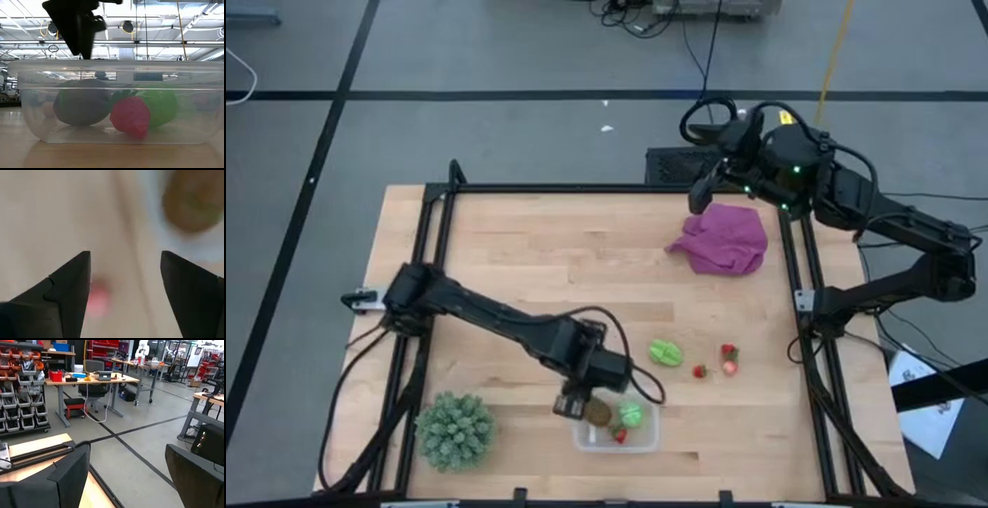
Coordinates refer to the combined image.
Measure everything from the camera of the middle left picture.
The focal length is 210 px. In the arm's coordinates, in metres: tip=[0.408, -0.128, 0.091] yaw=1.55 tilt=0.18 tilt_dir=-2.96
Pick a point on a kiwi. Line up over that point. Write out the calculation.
Kiwi: pixel (199, 199)
Spot straight below the gripper: (123, 229)
Offset right in the picture ≈ 0.054 m
Offset up in the picture ≈ 0.031 m
Picture right, in the arm's axes = (cos(yaw), sin(yaw)) = (cos(1.55), sin(1.55)) = (0.021, 1.000)
Picture up, in the arm's axes = (-sin(yaw), cos(yaw)) = (-1.000, 0.021)
Move = offset right · picture right + offset up · picture up = 0.054 · (0.021, 1.000) + 0.031 · (-1.000, 0.021) = (-0.030, 0.055) m
Target = tip + move = (0.408, -0.128) + (-0.030, 0.055) = (0.378, -0.073) m
Distance to move = √((-0.030)² + 0.055²) = 0.063 m
Lined up before moving (within 0.02 m)? 0.063 ≥ 0.02, so no
